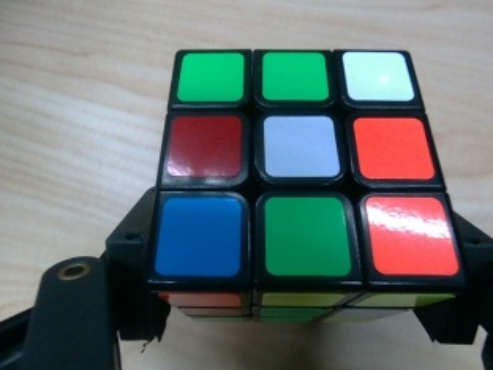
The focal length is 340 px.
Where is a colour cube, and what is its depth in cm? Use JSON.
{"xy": [304, 233], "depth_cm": 6.4}
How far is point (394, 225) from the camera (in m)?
0.07
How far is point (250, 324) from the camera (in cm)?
12.4
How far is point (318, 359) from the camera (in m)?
0.12
